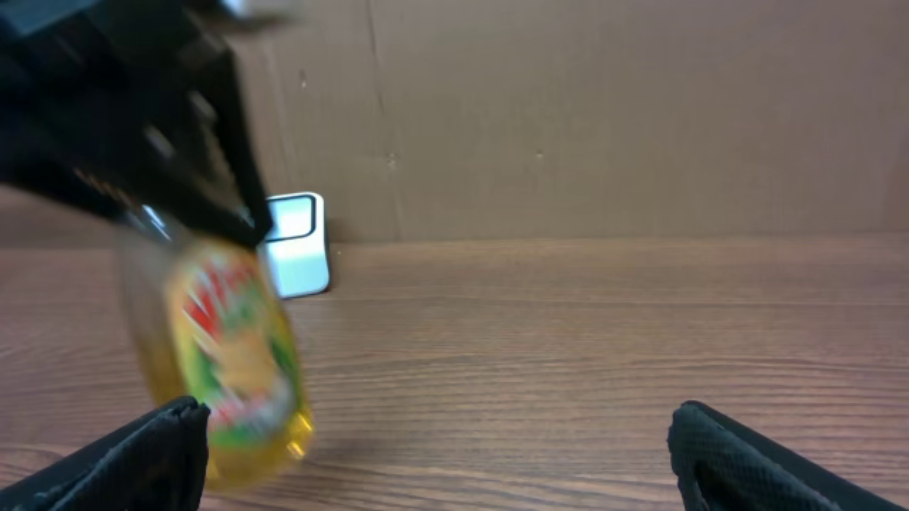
Give the straight-line distance between the bottle at pixel <209, 327> and the tool tip. 13cm.
